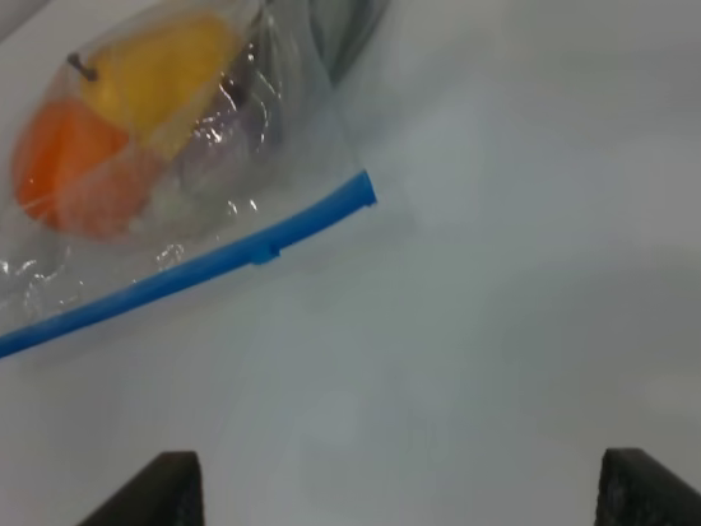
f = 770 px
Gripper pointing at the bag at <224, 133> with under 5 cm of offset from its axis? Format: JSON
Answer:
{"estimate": false}
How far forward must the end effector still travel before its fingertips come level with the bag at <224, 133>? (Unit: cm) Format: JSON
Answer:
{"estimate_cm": 28.1}
